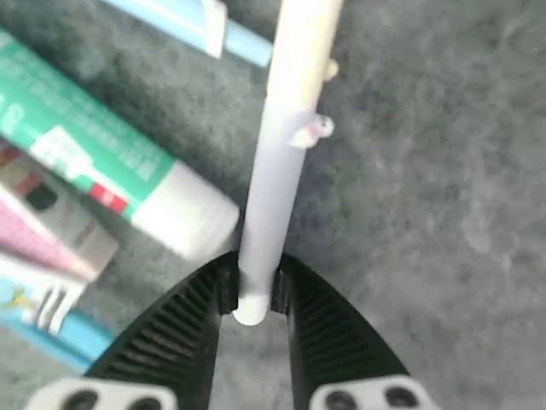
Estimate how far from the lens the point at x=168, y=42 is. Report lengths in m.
0.091 m
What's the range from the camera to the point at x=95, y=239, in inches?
4.4 in
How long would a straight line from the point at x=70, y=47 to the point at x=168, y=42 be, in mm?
24 mm
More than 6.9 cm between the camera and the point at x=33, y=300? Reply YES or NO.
YES
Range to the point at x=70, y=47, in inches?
3.6 in
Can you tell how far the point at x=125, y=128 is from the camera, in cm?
9.2 cm
